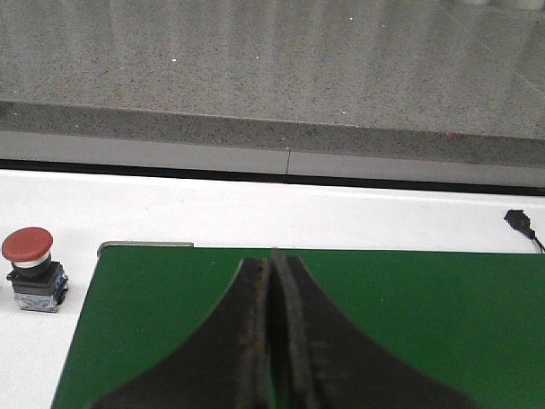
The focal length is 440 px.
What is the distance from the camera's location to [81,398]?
11.11 inches

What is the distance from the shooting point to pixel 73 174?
1.836ft

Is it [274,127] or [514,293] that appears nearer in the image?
[514,293]

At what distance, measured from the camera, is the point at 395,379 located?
65mm

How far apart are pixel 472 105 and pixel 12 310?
1.935ft

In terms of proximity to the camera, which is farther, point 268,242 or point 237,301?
point 268,242

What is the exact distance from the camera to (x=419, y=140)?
54.4 centimetres

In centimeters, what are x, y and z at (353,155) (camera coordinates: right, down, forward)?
(10.4, -6.2, 56.5)

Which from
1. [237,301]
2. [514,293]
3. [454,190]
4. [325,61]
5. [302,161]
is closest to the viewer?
[237,301]

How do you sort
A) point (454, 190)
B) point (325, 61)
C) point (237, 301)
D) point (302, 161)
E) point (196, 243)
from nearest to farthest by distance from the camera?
point (237, 301) < point (196, 243) < point (302, 161) < point (454, 190) < point (325, 61)

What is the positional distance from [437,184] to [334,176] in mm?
144

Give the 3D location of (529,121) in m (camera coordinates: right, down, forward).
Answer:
(0.333, -0.107, 0.575)

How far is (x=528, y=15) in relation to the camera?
1001 millimetres

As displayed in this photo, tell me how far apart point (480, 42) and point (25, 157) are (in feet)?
2.574

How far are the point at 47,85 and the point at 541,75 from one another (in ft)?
2.406

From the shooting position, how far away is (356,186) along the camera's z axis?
1.955ft

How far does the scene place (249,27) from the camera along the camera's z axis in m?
0.772

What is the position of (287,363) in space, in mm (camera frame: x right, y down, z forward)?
(3, 29, 83)

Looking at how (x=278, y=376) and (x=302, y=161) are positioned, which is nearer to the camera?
(x=278, y=376)

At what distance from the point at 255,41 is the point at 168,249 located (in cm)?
46.4

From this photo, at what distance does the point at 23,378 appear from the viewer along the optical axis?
357 millimetres

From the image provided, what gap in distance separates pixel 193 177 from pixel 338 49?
34.2cm

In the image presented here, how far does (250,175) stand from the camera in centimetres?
58.7
